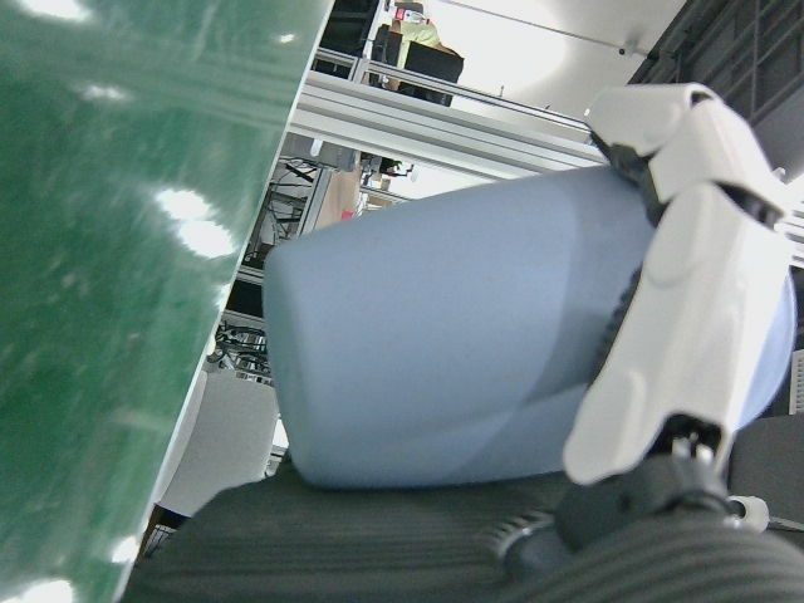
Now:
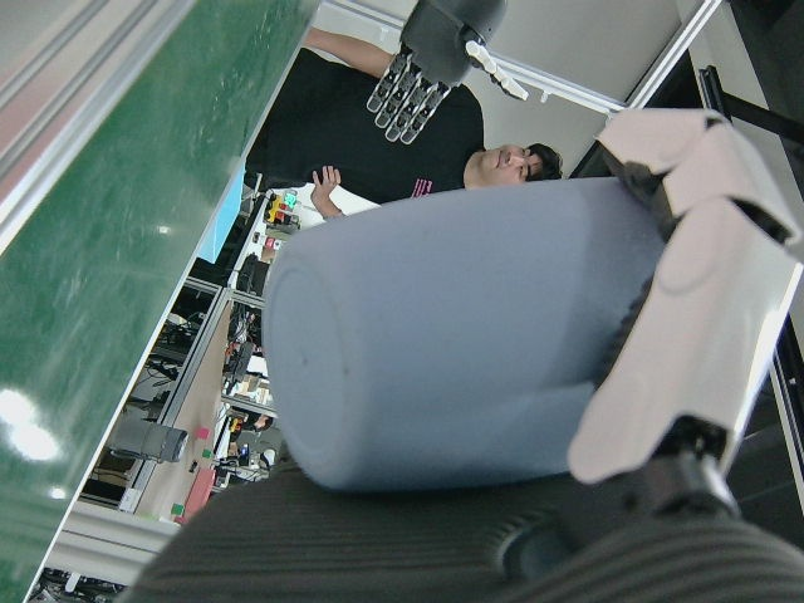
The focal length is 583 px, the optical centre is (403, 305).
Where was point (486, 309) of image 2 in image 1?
moved
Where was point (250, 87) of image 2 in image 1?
out of view
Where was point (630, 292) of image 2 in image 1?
moved
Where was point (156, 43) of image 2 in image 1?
out of view
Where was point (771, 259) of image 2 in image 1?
moved
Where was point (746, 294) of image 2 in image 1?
moved
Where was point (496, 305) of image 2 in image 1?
moved
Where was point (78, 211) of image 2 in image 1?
out of view
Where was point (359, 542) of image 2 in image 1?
on the gripper
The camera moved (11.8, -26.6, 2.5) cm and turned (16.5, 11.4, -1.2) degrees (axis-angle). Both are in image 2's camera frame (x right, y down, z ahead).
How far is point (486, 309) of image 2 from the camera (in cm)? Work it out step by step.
In image 1: it moved, so can't triangulate
Depth ≈ 9.5 cm
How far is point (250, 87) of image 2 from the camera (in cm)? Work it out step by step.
In image 1: out of view, so can't triangulate
Depth ≈ 58.2 cm
